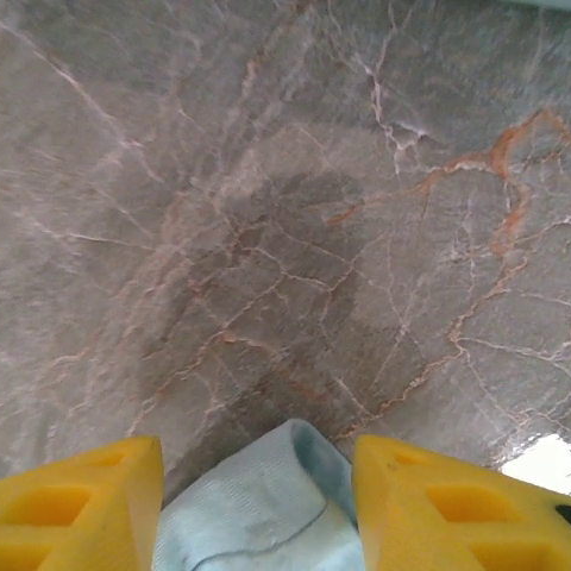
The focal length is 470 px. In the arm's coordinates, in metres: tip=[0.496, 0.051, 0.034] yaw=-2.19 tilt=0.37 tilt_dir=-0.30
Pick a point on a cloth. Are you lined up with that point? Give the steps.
Cloth: pixel (273, 508)
Where the gripper would land: (261, 440)
Offset right in the picture ~ 0.003 m
Offset up in the picture ~ -0.014 m
Picture right, in the arm's axes = (cos(yaw), sin(yaw)) = (cos(-2.19), sin(-2.19)) = (-0.580, -0.814)
Picture up, in the arm's axes = (-sin(yaw), cos(yaw)) = (0.814, -0.580)
Move = offset right * picture right + offset up * picture up = 0.003 * (-0.580, -0.814) + (-0.014) * (0.814, -0.580) = (-0.013, 0.006) m
New position = tip + move = (0.496, 0.051) + (-0.013, 0.006) = (0.483, 0.057) m
Distance to move = sqrt((-0.013)**2 + 0.006**2) = 0.014 m
Lined up (within 0.02 m)? 0.014 < 0.02, so yes
